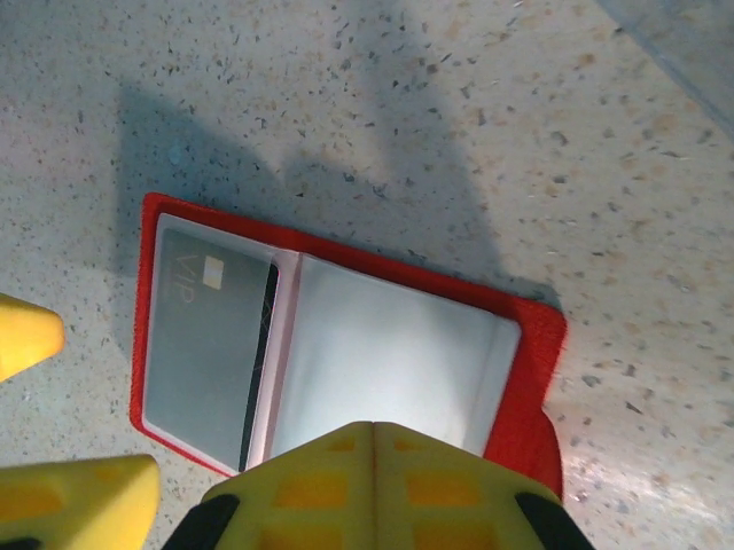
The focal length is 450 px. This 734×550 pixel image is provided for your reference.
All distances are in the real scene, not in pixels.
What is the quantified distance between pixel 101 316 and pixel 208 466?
9.4 cm

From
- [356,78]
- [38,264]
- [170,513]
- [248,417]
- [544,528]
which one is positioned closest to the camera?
[544,528]

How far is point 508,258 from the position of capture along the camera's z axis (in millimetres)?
127

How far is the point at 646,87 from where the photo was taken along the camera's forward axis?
0.107m

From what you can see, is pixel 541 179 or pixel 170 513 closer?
pixel 541 179

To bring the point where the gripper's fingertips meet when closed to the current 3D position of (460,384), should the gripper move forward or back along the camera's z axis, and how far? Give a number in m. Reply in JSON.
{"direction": "forward", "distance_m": 0.040}

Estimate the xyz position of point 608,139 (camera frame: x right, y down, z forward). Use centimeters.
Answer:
(6.0, -3.5, 11.2)

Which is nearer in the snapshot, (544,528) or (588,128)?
(544,528)

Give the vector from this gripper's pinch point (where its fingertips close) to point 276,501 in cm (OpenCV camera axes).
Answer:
(-1.5, -0.2, -2.8)

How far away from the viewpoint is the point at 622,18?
0.351 feet

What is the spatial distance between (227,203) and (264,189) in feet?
0.061

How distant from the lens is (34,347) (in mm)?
163

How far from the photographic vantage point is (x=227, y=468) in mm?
176

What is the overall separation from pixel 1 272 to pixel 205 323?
0.174 metres

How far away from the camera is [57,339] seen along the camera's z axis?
168 mm

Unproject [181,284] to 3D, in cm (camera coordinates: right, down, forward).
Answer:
(-7.2, 0.2, 17.1)

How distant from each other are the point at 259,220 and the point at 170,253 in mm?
39

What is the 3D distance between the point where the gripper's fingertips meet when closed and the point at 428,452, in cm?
2.0

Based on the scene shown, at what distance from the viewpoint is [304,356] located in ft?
0.502

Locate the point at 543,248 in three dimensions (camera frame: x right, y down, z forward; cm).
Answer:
(4.7, -0.9, 12.2)

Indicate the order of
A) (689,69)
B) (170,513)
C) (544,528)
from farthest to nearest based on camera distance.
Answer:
1. (170,513)
2. (689,69)
3. (544,528)

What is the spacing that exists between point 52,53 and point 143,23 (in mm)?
65

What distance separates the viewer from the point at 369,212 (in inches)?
5.68

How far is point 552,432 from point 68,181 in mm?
235

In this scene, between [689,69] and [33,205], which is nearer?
[689,69]

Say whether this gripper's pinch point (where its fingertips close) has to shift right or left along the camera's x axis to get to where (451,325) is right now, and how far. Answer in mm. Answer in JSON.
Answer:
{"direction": "right", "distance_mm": 23}

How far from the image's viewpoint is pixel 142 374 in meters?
0.194
